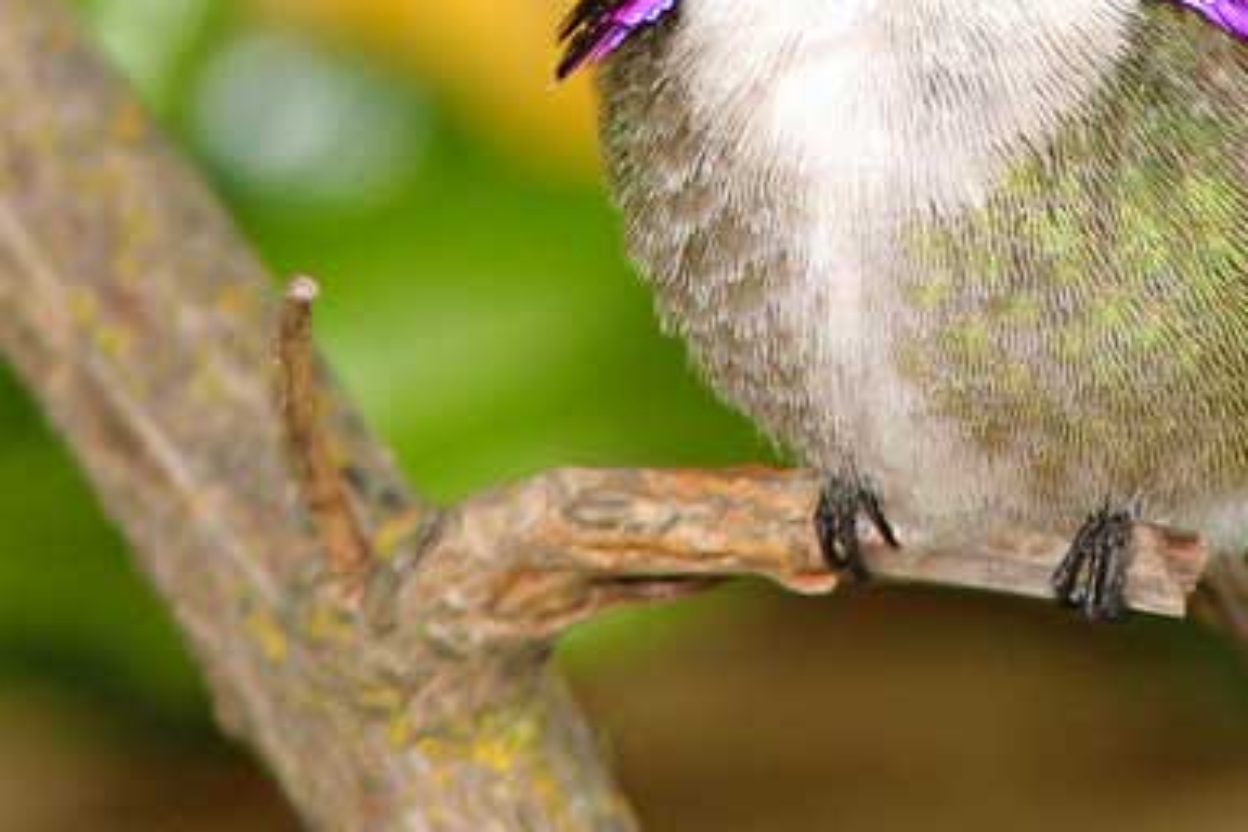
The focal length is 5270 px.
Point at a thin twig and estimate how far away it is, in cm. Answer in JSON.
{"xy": [687, 547], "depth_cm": 23.6}
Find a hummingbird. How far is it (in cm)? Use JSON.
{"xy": [1038, 92], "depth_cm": 22.6}
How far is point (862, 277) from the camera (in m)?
0.232
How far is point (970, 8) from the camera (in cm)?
22.3
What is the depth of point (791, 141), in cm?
23.0
